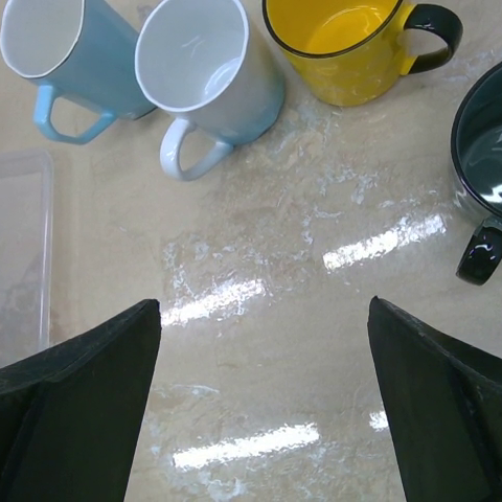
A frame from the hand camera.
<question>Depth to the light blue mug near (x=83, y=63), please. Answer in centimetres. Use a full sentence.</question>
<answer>From where the picture was taken, the light blue mug near (x=83, y=63) is about 28.8 centimetres away.</answer>
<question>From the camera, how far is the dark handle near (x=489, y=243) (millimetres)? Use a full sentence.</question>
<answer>Seen from the camera, the dark handle near (x=489, y=243) lies at a depth of 208 millimetres.</answer>
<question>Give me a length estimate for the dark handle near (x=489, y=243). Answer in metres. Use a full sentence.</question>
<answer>Tip to tip, the dark handle near (x=489, y=243) measures about 0.034 metres.</answer>
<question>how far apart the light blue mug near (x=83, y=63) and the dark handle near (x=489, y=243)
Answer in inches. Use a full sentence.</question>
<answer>The distance separating the light blue mug near (x=83, y=63) and the dark handle near (x=489, y=243) is roughly 11.3 inches.</answer>
